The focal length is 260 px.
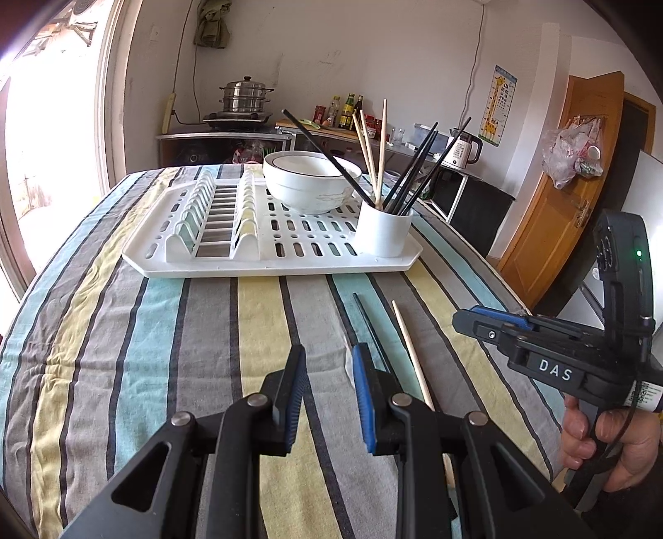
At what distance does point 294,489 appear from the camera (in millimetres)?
121

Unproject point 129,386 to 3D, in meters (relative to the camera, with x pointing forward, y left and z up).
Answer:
(0.140, 0.153, -0.078)

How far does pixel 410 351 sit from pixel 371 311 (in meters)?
0.058

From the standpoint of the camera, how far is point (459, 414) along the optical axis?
0.589 feet

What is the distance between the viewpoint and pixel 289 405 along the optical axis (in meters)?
0.077

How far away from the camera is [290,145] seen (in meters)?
1.118

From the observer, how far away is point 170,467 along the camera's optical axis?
0.045 metres

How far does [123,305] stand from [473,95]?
214.2cm

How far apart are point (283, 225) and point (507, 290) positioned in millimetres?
378

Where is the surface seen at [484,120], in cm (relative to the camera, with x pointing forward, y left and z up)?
(134.8, -118.5, 124.5)

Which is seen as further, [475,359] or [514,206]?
[514,206]

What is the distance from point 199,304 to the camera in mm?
220

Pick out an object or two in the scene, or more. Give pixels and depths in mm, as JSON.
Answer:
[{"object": "striped tablecloth", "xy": [124, 353], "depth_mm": 159}, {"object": "wooden chopstick", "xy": [411, 352], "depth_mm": 221}, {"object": "black chopstick", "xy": [368, 324], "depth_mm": 240}]

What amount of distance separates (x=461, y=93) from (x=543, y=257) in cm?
126.8

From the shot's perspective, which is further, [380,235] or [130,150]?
[130,150]

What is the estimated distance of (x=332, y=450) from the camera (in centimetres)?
14.7

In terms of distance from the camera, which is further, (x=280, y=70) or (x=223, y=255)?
(x=280, y=70)

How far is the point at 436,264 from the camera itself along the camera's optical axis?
1.187ft
